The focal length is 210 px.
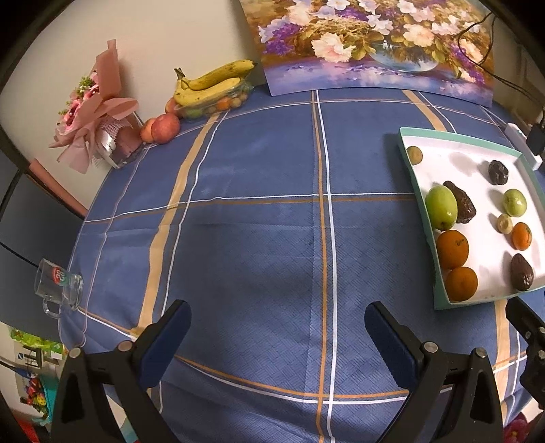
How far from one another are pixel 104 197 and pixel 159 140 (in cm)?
22.5

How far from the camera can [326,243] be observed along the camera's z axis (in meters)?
0.21

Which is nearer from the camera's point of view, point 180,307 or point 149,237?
point 180,307

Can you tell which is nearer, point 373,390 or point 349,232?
point 373,390

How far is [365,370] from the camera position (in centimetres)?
14.4

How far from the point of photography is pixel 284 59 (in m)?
0.31

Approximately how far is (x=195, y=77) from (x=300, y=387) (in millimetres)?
646

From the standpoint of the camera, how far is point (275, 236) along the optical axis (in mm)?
228

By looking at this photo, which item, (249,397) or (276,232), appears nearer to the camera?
(249,397)

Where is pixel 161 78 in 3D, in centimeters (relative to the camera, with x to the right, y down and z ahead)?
(-31.9, -45.1, 38.7)

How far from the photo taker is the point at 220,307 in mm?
207

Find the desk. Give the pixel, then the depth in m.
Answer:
(255, 222), 0.242 m

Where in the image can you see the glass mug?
(58,288)

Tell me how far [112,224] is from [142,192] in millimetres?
97

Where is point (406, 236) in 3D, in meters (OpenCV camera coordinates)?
(0.137, -0.003, 0.187)

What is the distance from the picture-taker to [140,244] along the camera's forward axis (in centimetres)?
28.3

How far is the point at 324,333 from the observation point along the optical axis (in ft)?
0.56

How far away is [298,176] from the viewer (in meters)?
0.26

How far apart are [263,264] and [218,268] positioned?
53 mm
